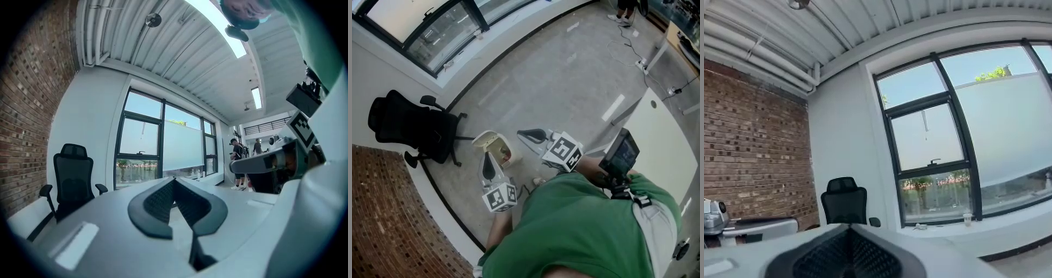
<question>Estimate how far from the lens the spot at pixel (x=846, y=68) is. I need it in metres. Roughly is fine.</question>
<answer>The depth is 1.9 m.</answer>
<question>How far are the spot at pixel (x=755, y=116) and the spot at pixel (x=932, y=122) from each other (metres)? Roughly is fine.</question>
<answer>Estimated: 2.1 m.</answer>
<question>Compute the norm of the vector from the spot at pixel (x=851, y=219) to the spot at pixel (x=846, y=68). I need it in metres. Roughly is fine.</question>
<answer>I get 2.0 m.</answer>
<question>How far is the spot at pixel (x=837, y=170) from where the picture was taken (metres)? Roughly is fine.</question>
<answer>It's 1.6 m away.</answer>
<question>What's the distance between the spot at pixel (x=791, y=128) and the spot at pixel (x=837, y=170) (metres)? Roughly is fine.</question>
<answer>I'd say 0.9 m.</answer>
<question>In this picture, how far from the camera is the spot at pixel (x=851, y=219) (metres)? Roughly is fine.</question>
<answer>It's 1.2 m away.</answer>
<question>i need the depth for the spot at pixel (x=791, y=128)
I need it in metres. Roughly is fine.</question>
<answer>1.6 m, roughly.</answer>
